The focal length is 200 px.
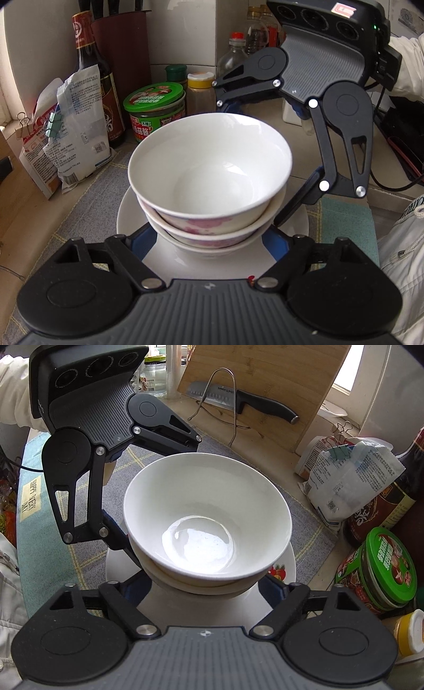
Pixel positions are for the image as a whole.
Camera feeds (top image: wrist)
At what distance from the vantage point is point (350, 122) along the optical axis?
0.11 meters

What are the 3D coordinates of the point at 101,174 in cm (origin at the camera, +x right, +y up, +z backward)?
(-16.4, 0.5, -26.9)

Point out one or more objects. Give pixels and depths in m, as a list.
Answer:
- grey mat [92,196]: 0.241 m

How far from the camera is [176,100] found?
0.28 metres

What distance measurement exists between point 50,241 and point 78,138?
0.489ft

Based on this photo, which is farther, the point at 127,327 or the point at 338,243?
the point at 338,243

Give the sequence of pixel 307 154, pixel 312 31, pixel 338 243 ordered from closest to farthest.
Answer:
pixel 338 243, pixel 312 31, pixel 307 154

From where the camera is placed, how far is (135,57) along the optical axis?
293mm

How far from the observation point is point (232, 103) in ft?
0.61

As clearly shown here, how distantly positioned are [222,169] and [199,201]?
0.04m

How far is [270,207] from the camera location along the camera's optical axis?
0.354ft

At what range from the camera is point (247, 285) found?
0.06m

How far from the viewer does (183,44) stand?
0.31 metres

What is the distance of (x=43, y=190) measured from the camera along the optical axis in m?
0.22

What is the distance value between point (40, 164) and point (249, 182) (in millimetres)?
287

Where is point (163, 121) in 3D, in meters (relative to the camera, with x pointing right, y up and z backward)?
(-0.071, 0.086, -0.287)

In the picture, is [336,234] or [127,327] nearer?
[127,327]

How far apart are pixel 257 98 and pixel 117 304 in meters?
0.18
